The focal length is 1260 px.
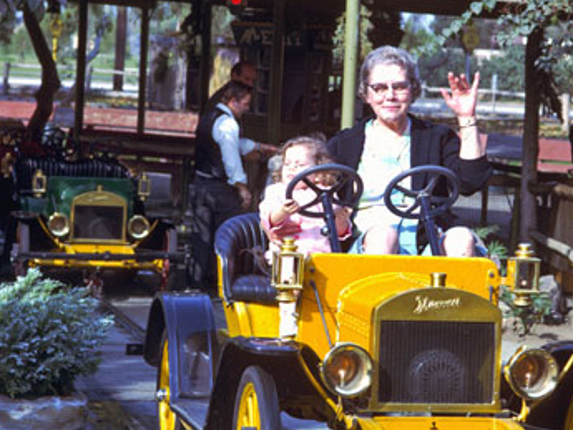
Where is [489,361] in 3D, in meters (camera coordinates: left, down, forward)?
(-0.80, 0.58, 5.01)

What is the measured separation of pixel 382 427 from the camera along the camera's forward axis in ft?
15.8

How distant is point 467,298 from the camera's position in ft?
16.2

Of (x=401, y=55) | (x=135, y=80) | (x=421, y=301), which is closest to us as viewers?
(x=421, y=301)

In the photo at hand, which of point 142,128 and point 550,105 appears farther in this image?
point 142,128

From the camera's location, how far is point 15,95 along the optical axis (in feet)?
134

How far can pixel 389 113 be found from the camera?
600 centimetres

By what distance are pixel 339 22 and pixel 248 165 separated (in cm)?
333

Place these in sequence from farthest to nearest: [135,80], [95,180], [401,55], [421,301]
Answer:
1. [135,80]
2. [95,180]
3. [401,55]
4. [421,301]

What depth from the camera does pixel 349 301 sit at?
16.6 ft

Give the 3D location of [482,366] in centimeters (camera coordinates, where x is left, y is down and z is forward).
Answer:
(-78, 60, 501)

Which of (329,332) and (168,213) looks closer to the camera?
(329,332)

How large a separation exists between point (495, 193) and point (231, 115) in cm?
1717

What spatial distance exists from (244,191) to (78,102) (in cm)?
667

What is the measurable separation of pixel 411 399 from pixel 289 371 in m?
0.55

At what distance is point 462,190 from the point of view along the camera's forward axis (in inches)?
225

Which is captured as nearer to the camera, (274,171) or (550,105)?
(274,171)

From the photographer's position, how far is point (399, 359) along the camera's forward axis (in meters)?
4.90

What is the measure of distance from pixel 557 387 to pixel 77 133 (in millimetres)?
10017

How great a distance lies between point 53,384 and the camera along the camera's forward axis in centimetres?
676

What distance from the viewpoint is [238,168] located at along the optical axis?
9.43m

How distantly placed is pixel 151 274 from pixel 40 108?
292cm

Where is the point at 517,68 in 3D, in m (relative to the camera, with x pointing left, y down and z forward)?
(-8.84, -5.59, 47.92)
